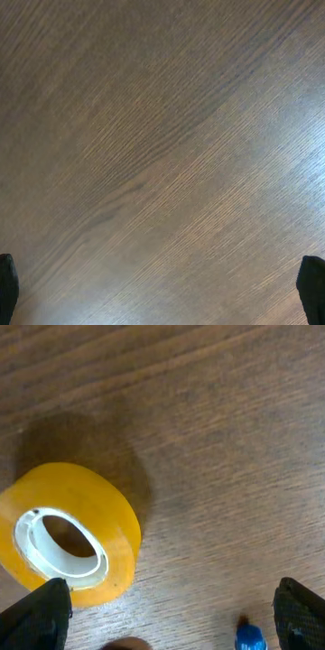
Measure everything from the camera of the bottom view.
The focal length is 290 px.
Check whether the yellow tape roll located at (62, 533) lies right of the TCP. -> No
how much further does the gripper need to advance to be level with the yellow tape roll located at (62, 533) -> About 3.4 centimeters
